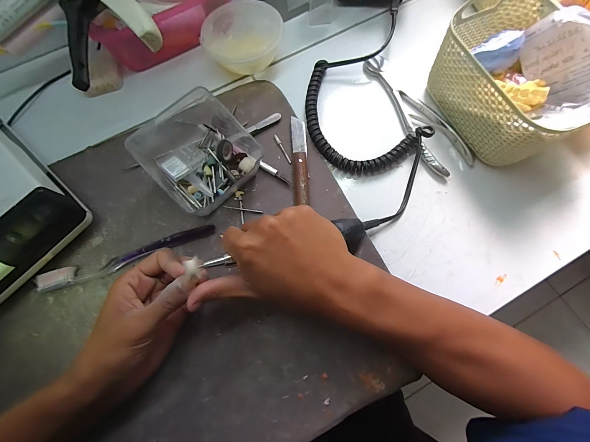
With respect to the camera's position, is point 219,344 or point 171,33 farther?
point 171,33

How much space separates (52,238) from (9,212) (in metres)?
0.038

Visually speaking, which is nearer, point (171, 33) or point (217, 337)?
point (217, 337)

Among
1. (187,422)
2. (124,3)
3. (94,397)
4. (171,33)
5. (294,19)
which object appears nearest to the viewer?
(94,397)

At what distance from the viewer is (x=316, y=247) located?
0.220 m

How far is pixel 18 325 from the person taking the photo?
0.896 feet

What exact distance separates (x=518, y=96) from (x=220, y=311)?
0.378 meters

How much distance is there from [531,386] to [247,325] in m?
0.243

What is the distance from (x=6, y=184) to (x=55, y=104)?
0.462 ft

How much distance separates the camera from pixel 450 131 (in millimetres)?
328

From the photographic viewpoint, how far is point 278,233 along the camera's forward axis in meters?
0.212

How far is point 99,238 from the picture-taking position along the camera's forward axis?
0.988 feet

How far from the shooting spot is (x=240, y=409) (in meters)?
0.249

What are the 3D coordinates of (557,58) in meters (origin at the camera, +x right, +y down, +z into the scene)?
(0.282, -0.175, 0.292)

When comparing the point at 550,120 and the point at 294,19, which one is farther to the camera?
the point at 294,19

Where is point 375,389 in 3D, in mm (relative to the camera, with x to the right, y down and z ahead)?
(75, 158, 255)

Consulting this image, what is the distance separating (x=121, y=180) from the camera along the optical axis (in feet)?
1.035

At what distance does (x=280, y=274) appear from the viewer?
21.0 centimetres

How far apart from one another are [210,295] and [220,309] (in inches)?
2.15

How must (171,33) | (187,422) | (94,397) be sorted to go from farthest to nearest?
1. (171,33)
2. (187,422)
3. (94,397)

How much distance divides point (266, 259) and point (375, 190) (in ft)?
0.566

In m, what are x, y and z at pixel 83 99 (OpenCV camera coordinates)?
(-0.282, -0.163, 0.363)

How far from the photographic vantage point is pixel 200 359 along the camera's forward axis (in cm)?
26.3
